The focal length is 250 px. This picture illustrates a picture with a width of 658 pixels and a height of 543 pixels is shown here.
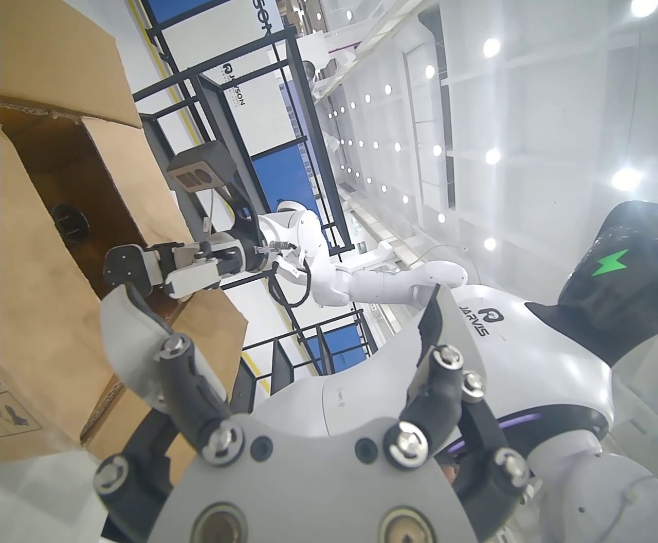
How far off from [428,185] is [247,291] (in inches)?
188.55

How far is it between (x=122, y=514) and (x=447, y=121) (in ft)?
19.352

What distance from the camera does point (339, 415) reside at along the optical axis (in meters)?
0.453

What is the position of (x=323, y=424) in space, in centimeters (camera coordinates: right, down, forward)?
(1.7, 27.9, 45.4)

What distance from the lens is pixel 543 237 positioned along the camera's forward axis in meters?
3.675

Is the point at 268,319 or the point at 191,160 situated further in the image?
the point at 268,319

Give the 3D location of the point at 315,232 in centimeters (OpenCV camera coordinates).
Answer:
(0.2, -7.0, 39.8)

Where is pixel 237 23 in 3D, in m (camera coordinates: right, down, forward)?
(-0.741, -2.421, 2.195)

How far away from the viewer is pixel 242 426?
0.062 m

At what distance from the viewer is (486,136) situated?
3.860 meters

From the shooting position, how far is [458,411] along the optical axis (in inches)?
2.61

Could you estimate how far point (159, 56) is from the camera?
7.175 ft

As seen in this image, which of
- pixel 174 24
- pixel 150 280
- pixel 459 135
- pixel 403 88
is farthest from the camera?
pixel 403 88

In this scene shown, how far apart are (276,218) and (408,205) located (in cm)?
673.7

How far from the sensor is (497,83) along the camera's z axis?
3.378 metres

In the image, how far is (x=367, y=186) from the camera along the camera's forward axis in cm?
738.3

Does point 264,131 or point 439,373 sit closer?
point 439,373

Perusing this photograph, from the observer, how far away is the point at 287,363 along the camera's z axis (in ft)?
6.162

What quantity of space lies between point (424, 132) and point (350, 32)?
233.9 centimetres

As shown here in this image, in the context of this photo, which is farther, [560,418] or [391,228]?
[391,228]

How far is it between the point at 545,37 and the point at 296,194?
3.665 meters

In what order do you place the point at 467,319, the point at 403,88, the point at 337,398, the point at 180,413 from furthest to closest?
the point at 403,88 → the point at 337,398 → the point at 467,319 → the point at 180,413

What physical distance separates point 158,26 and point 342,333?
4.013m
